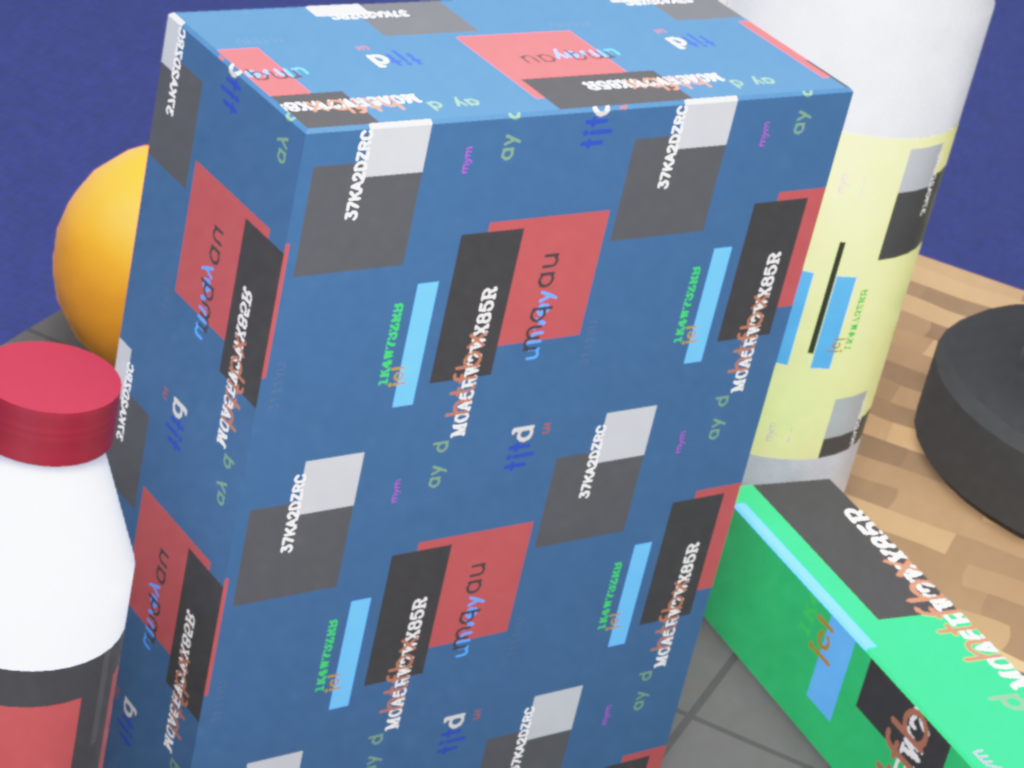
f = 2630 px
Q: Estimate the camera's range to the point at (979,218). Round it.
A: 302cm
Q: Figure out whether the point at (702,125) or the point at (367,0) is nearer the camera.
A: The point at (702,125)
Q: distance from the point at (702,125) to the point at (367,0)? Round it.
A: 267cm
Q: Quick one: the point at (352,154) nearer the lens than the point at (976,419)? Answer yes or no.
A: Yes
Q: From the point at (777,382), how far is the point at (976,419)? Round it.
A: 12cm
